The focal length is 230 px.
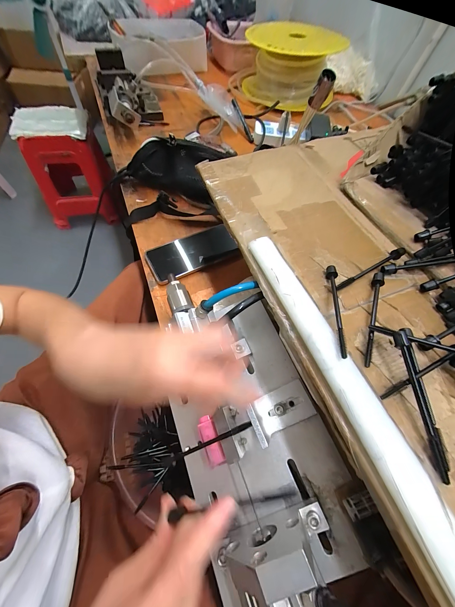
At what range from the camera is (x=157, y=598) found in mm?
121

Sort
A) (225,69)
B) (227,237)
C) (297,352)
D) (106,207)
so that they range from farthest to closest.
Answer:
(106,207)
(225,69)
(227,237)
(297,352)

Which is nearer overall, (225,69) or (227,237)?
(227,237)

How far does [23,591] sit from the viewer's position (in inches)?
9.46

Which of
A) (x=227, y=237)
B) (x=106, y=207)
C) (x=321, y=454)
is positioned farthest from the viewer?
(x=106, y=207)

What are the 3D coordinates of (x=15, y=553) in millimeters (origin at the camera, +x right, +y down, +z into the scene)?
(-214, 252, 227)

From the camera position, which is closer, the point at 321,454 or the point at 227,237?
the point at 321,454

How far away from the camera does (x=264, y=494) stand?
0.747 ft

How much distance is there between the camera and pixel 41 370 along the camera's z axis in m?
0.387

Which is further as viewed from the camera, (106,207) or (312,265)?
(106,207)

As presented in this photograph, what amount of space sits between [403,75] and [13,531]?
130.6 centimetres

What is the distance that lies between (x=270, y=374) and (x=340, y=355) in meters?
0.105

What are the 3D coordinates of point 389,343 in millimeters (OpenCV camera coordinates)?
(145, 36, 200)

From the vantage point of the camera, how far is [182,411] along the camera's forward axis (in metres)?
0.274

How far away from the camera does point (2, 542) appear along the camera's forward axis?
0.652ft

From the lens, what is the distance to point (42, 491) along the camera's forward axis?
26.3 cm

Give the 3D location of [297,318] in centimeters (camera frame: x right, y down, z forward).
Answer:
(6.1, 1.3, 19.6)

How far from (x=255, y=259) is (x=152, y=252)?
242 millimetres

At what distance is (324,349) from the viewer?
180 mm

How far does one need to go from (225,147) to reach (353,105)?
593 mm

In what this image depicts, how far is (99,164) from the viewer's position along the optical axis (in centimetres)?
123.9

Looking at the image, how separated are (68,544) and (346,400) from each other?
1.263ft

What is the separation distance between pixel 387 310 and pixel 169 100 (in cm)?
89.4
